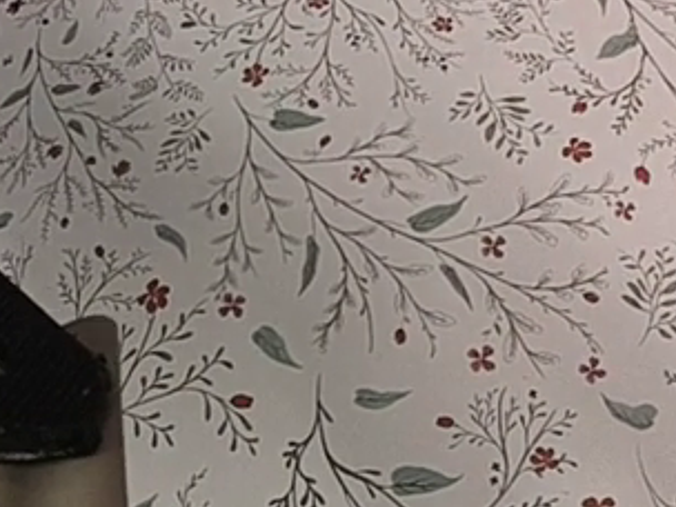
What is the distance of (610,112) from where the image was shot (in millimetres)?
422

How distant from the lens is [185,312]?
40.0 centimetres

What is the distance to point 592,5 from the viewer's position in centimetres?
46.7

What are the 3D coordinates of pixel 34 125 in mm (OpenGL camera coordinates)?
(-210, 91, -495)

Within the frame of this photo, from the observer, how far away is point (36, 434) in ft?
0.32

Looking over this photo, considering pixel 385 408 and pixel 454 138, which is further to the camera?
pixel 454 138

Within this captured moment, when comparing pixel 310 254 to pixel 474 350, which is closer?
pixel 474 350

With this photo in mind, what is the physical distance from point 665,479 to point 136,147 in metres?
0.36

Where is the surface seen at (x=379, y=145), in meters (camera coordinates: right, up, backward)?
(0.024, 0.062, -0.435)

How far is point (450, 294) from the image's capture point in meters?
0.38

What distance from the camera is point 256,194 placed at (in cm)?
43.1

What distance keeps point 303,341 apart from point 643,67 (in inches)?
10.46

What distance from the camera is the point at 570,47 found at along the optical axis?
1.478 ft

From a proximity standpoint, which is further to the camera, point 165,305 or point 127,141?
point 127,141

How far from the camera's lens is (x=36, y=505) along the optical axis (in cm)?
9.3

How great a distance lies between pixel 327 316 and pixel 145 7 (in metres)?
0.30

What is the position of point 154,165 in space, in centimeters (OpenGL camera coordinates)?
(-11.2, 5.5, -45.5)

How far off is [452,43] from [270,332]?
0.720 ft

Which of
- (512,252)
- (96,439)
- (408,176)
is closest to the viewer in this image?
(96,439)

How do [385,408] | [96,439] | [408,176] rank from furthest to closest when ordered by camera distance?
1. [408,176]
2. [385,408]
3. [96,439]

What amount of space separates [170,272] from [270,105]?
125 mm

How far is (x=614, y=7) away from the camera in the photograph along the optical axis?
0.46 meters

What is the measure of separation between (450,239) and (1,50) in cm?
39.0
